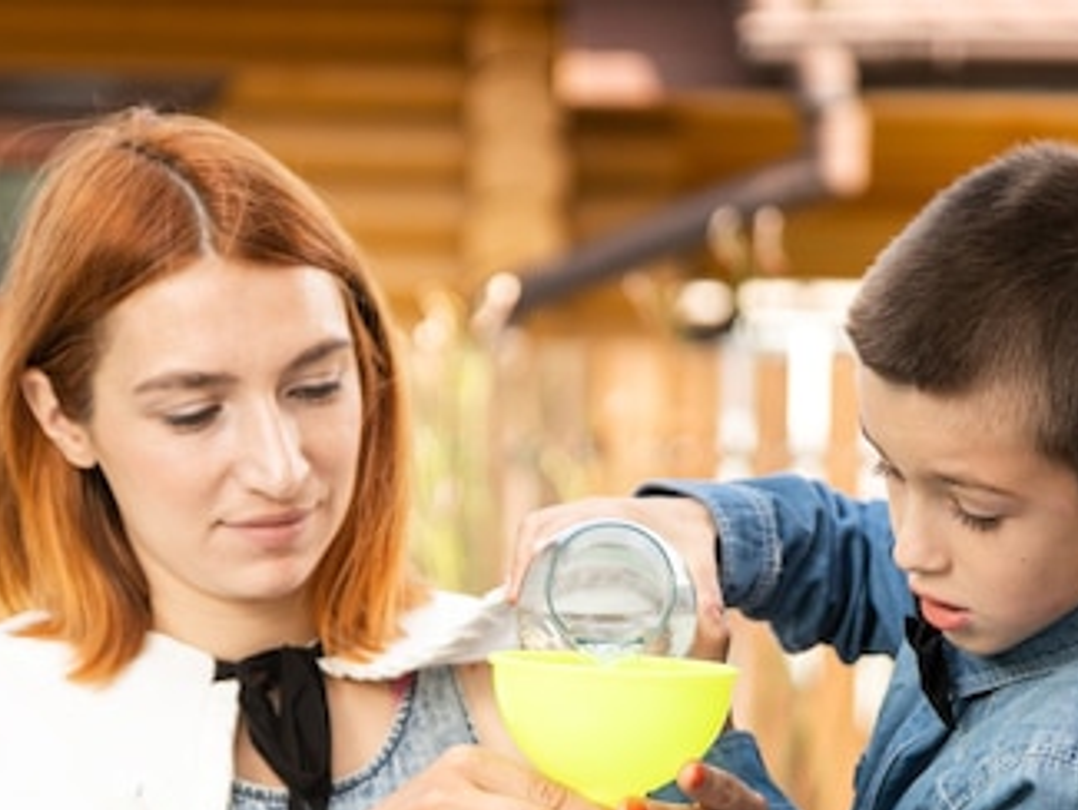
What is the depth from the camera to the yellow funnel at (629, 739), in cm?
195.1
